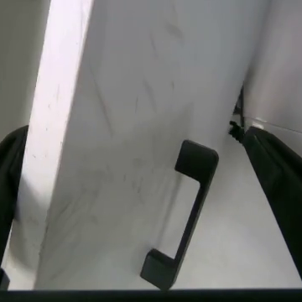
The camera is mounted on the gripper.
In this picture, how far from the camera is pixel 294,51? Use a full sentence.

Pixel 294,51 lies at roughly 12.4 inches from the camera.

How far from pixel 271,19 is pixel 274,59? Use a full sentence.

Measured in 3D, the distance from pixel 274,59 to pixel 271,19 is 1.8 inches.

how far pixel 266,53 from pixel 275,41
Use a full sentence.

The vector from pixel 266,53 to pixel 275,41 has a length of 0.6 inches.

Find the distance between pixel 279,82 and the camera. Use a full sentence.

From where the picture was taken, pixel 279,82 is about 12.8 inches away.

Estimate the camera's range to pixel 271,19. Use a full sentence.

The image puts pixel 271,19 at a depth of 12.7 inches.

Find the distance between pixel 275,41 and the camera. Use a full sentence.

The camera's distance to pixel 275,41 comes out to 12.6 inches.

